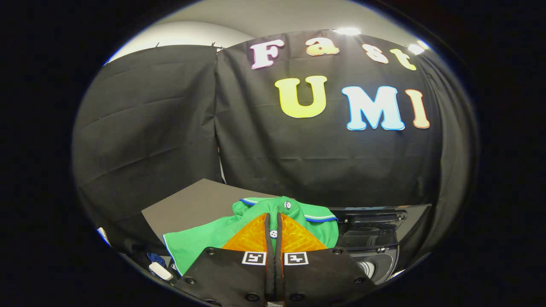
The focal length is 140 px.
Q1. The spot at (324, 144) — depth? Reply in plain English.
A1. The spot at (324, 144) sits about 77.4 centimeters away.

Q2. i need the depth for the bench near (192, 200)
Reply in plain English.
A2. It's 33.5 centimeters away.

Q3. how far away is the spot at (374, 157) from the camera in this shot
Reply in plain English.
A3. Maybe 65.7 centimeters.

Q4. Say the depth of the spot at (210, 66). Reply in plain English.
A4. 75.9 centimeters or so.

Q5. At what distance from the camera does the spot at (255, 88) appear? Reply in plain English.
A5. Looks like 82.1 centimeters.

